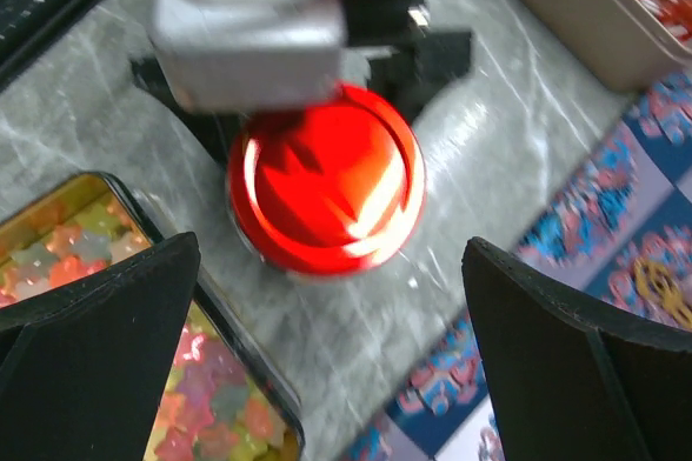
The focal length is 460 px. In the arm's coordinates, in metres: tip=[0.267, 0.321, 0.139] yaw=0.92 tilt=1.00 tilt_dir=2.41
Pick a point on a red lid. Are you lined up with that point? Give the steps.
Red lid: pixel (327, 179)
Spot straight below the gripper: (326, 247)
Error right in the picture ≈ -0.001 m
Error up in the picture ≈ 0.021 m
Picture right, in the arm's axes = (cos(yaw), sin(yaw)) = (cos(0.92), sin(0.92)) = (0.606, 0.796)
Picture up, in the arm's axes = (-sin(yaw), cos(yaw)) = (-0.796, 0.606)
Move = error right × picture right + error up × picture up = -0.001 × (0.606, 0.796) + 0.021 × (-0.796, 0.606) = (-0.017, 0.012) m
Goal = tip + move = (0.267, 0.321) + (-0.017, 0.012) = (0.250, 0.333) m
Distance to move = √((-0.017)² + 0.012²) = 0.021 m
Lined up (within 0.02 m)? 0.021 ≥ 0.02, so no
